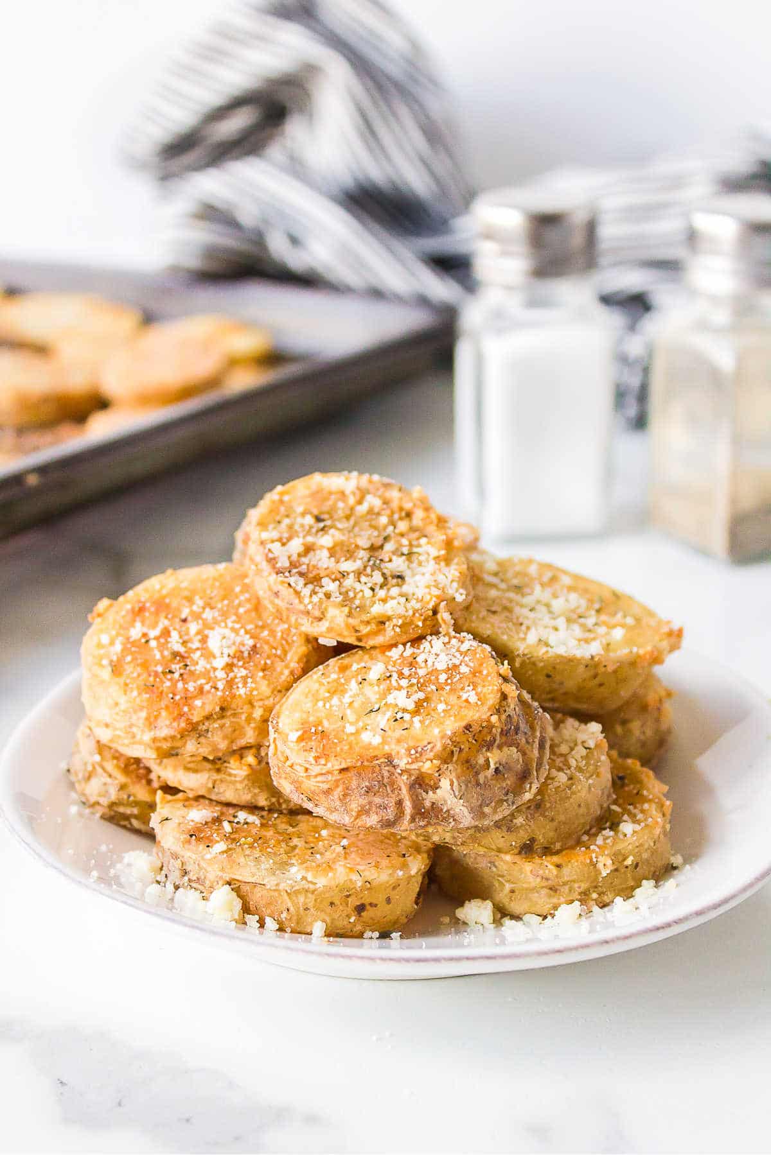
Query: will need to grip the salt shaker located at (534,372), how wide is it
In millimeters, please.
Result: 47 mm
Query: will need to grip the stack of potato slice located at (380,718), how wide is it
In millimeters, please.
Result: 118 mm
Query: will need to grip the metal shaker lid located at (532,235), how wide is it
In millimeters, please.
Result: 33 mm
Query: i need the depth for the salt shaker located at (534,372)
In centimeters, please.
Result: 60.1 cm
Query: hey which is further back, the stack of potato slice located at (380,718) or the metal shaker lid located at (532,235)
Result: the metal shaker lid
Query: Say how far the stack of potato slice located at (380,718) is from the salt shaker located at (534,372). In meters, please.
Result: 0.229 m
